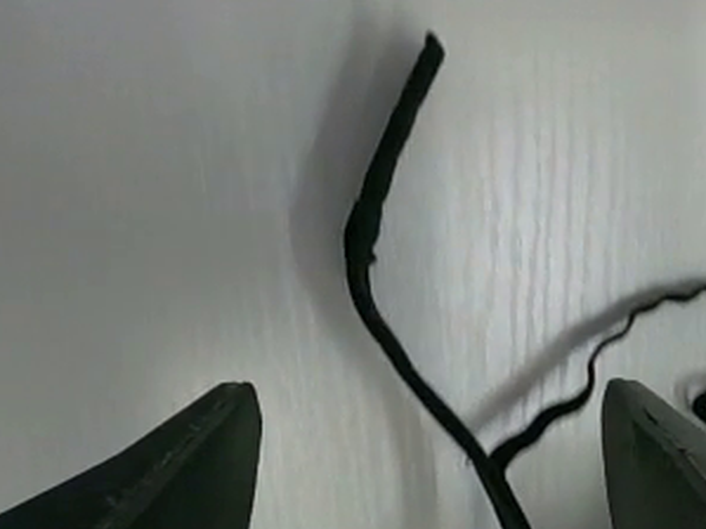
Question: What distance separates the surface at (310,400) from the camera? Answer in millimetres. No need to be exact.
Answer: 212 mm

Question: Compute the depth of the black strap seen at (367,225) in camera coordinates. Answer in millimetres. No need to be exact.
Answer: 204 mm

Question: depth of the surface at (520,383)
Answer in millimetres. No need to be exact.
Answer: 225 mm

